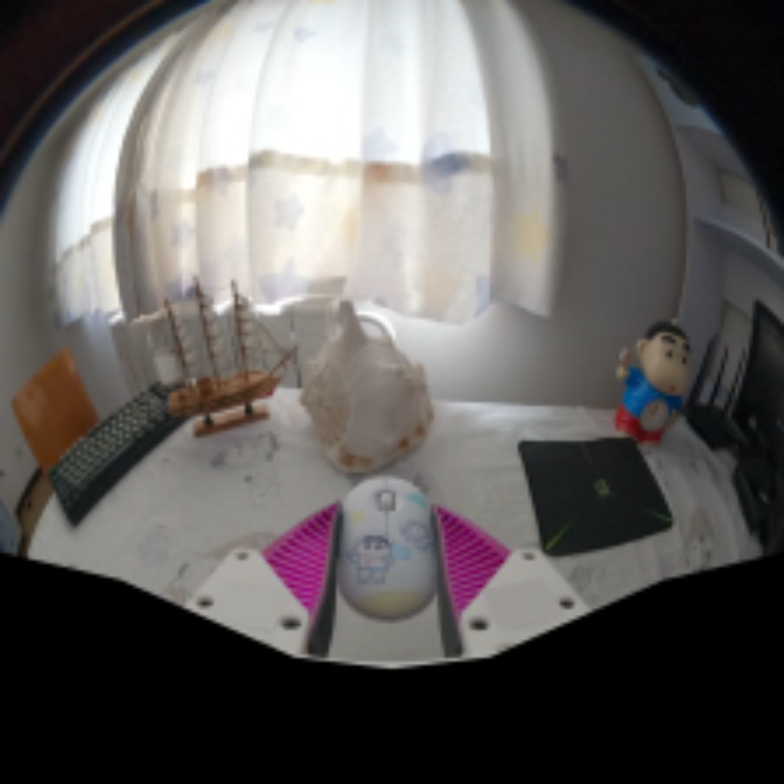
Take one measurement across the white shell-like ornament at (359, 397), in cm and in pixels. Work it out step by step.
True size ≈ 17.5 cm
Opposite edges: (320, 358), (411, 450)
Apparent size = √((411 - 320)² + (450 - 358)²) = 129 px
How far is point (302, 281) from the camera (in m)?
0.657
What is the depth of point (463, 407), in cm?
51.6
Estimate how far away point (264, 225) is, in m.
0.525
